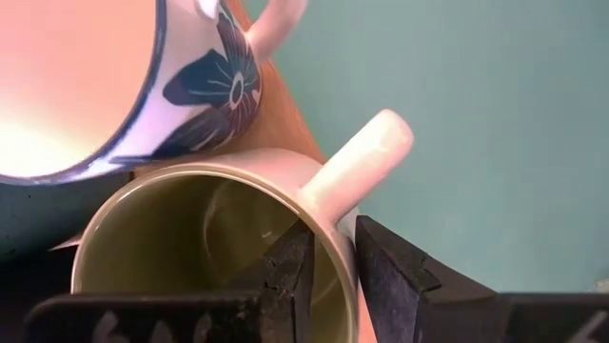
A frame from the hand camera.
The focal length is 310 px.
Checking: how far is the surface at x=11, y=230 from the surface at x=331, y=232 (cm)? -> 13.2 centimetres
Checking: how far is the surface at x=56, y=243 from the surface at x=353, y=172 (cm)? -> 15.7 centimetres
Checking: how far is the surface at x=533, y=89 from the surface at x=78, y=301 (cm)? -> 34.9 centimetres
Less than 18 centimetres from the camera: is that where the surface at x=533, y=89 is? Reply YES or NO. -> NO.
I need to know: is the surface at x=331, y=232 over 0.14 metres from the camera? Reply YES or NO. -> NO.
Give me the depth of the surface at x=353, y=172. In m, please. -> It's roughly 0.094 metres from the lens.
